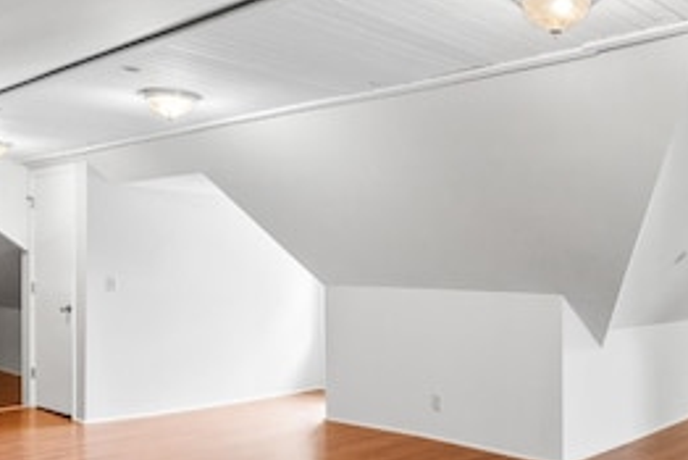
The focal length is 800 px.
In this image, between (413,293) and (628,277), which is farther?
(413,293)

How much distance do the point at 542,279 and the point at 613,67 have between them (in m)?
1.98

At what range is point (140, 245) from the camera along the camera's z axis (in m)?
7.60

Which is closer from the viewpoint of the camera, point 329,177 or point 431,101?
point 431,101

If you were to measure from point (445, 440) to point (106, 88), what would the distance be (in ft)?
10.9

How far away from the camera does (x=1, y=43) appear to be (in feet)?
9.52

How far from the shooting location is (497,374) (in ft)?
18.2

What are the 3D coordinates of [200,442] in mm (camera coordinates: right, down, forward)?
(-1038, 1622, 6276)

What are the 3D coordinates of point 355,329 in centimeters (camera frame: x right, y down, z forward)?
(13, 84, 677)

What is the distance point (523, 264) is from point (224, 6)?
2.81 metres

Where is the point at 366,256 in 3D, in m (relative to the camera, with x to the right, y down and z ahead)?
(0.20, 0.21, 6.12)

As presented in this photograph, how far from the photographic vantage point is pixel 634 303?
5260 mm

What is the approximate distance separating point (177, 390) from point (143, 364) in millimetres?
417

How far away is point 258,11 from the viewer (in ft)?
10.1

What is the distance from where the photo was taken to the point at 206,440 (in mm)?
6363

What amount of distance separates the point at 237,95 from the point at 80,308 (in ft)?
11.6

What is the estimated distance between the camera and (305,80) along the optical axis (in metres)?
4.15

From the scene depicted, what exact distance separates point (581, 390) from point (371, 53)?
289cm

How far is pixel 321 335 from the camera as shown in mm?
8838

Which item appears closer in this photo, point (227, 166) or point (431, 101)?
point (431, 101)

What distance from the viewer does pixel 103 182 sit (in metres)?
7.42
